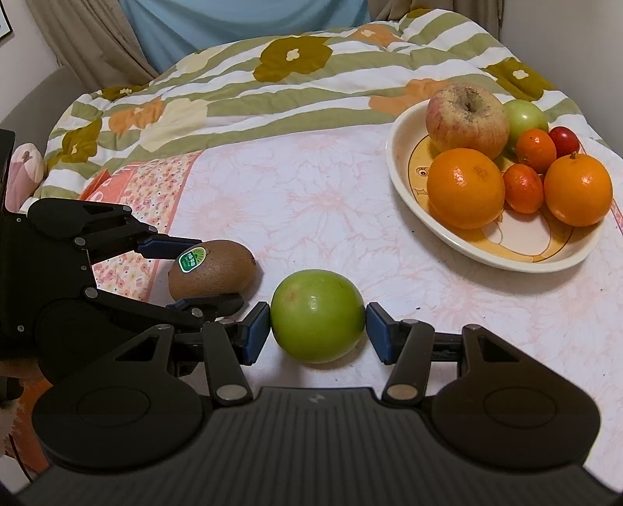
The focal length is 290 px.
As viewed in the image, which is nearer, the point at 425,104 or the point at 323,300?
the point at 323,300

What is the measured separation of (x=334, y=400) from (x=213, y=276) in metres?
0.14

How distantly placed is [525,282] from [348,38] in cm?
85.3

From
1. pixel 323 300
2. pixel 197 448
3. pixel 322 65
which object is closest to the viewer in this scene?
pixel 197 448

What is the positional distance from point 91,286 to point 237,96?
2.520ft

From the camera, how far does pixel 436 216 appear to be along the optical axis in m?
0.20

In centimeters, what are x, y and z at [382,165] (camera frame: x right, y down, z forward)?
(6.1, -6.7, 25.2)

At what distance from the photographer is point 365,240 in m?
0.21

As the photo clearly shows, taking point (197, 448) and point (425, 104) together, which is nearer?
point (197, 448)

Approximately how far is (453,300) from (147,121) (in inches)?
38.48

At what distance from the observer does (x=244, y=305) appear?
201 millimetres

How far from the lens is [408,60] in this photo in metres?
0.65

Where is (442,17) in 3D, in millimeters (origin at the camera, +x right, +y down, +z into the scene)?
(453, -787, 733)

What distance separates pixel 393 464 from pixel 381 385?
5.19 inches

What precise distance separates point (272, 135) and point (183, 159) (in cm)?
33.3

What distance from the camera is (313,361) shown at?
0.431ft

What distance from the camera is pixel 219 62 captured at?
89.3 cm

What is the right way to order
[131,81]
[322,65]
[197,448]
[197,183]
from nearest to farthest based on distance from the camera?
[197,448]
[197,183]
[322,65]
[131,81]

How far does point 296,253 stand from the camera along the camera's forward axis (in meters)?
0.22

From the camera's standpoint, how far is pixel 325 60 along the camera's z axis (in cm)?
70.0

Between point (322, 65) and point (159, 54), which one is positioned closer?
point (322, 65)

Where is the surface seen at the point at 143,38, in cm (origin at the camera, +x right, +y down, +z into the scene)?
(-89.6, -105.1, 104.7)

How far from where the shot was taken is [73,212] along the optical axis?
13.9 centimetres
